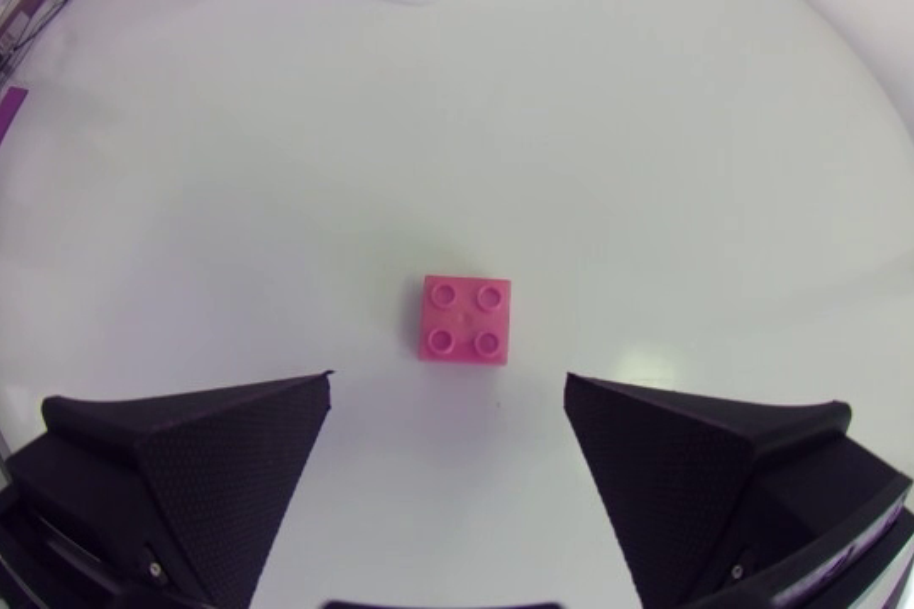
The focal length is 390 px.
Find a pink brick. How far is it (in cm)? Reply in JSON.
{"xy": [468, 318], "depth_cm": 13.7}
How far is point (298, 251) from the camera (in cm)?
16.5
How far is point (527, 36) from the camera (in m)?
0.190
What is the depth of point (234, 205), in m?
0.171
